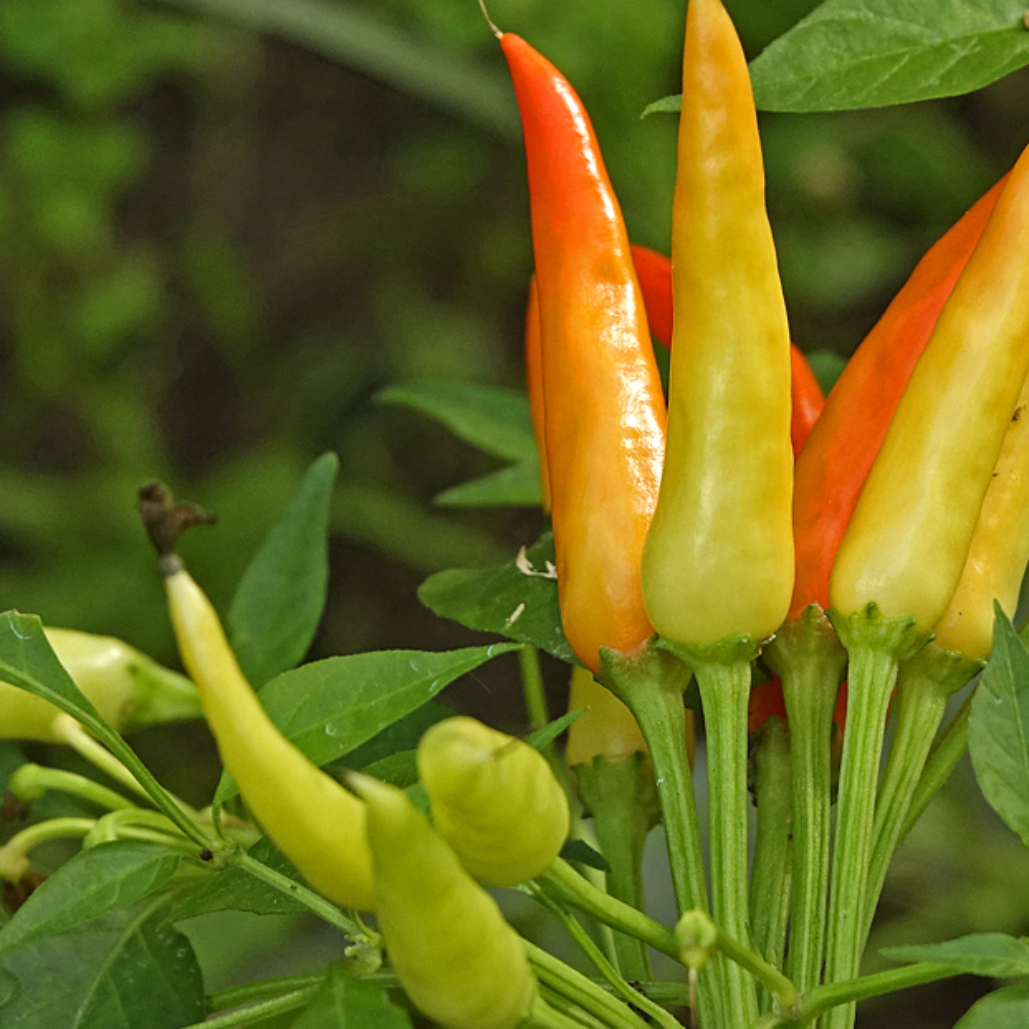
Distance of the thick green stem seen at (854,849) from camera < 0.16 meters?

No.

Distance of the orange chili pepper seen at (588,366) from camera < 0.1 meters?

No.

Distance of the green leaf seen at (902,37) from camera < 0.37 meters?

Yes.

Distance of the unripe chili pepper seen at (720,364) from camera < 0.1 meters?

No.

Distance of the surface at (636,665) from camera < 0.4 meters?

Yes.

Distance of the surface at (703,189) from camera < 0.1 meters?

No.

